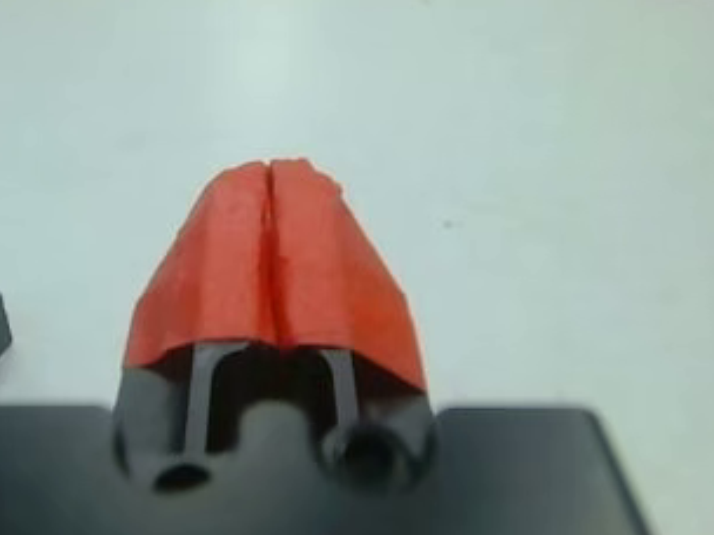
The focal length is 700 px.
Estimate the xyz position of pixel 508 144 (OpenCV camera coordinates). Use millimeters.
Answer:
(73, -60, 352)

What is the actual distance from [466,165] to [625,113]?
0.117 m

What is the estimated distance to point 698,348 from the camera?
242 mm

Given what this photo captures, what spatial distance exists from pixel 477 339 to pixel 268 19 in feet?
1.114

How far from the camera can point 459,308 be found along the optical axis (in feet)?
0.807

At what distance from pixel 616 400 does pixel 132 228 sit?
17.8cm

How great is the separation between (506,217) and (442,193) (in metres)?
0.029

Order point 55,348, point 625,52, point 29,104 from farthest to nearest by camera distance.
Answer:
point 625,52 → point 29,104 → point 55,348

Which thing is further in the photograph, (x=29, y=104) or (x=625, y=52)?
(x=625, y=52)

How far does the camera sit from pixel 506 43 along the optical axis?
479 millimetres

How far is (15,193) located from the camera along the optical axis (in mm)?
279

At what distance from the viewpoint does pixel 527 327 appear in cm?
24.1

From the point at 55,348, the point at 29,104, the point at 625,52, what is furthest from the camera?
the point at 625,52

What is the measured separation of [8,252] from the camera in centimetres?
24.7

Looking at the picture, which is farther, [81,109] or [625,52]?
[625,52]

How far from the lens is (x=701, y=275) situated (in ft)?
0.901

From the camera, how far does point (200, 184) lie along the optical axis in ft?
0.981

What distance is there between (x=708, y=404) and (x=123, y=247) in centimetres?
19.8

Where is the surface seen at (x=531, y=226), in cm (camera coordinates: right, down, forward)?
(6.9, -1.7, 29.4)

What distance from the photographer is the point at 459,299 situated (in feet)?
0.819

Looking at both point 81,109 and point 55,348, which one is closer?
point 55,348

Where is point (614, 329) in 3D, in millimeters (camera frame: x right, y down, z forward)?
(84, 20, 246)

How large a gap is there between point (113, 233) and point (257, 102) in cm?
14.0
